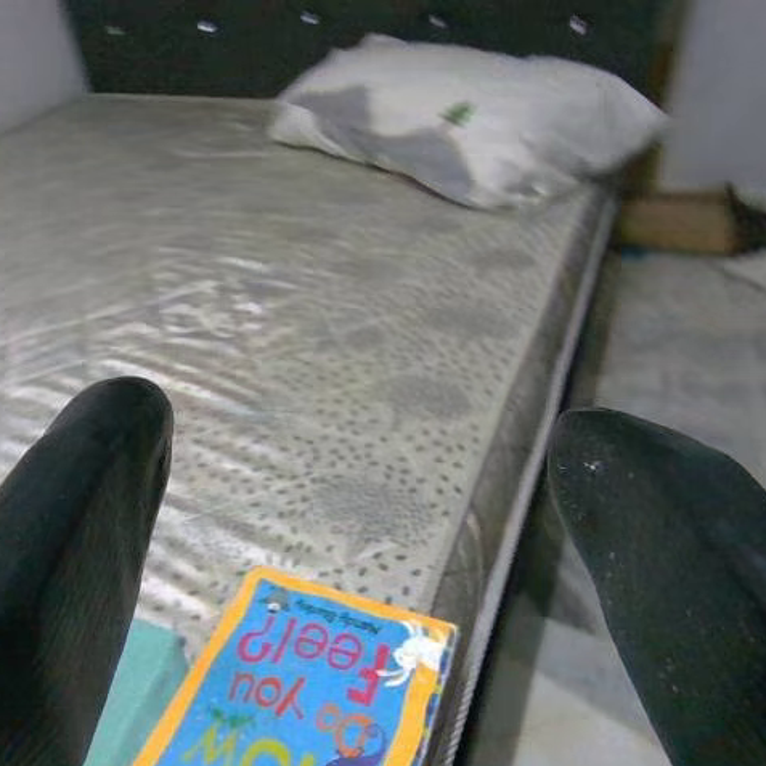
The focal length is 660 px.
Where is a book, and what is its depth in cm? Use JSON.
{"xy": [315, 675], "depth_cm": 45.7}
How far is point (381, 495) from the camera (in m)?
0.588
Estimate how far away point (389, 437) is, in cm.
64.3
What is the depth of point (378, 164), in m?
1.161
